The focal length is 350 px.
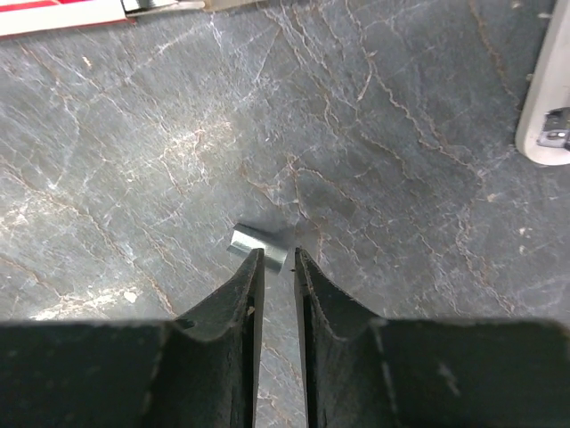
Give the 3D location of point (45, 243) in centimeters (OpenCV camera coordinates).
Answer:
(-11.3, 1.4, 16.4)

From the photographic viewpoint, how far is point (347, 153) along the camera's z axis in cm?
14.2

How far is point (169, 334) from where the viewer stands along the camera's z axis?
0.119 ft

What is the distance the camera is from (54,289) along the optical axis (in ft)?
0.586

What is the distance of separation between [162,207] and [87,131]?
0.042m

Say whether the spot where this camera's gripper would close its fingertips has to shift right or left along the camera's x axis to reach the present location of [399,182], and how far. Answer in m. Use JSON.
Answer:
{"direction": "right", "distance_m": 0.051}

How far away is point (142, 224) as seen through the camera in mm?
159

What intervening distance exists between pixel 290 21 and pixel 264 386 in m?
0.200

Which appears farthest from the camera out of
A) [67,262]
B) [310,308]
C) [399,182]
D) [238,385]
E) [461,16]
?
[67,262]

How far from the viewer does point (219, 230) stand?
0.525ft

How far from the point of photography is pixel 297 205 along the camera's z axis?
15.4 centimetres

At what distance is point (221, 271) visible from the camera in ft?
0.563

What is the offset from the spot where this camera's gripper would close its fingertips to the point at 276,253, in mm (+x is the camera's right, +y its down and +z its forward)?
(-1, 0, 13)

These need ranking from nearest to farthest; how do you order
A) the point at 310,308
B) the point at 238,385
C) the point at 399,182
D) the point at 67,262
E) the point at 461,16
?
1. the point at 238,385
2. the point at 310,308
3. the point at 461,16
4. the point at 399,182
5. the point at 67,262

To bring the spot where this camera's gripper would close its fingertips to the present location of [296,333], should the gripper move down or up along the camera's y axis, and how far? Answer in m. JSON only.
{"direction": "down", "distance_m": 0.048}

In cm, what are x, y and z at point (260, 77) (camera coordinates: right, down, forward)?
(-0.8, -5.0, 12.7)

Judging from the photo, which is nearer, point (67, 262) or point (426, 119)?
point (426, 119)

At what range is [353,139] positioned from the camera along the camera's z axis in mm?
139

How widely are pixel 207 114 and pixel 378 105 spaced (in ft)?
0.216

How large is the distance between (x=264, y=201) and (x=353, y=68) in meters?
0.064

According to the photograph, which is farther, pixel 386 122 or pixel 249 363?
pixel 386 122

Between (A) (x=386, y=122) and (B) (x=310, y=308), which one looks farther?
(A) (x=386, y=122)

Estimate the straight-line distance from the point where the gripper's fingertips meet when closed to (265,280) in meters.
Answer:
0.030

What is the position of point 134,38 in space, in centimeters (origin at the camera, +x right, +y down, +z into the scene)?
(-5.3, -6.2, 12.1)

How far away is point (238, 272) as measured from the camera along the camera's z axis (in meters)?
0.114

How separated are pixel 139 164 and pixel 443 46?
125 millimetres

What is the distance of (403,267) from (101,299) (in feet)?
0.511
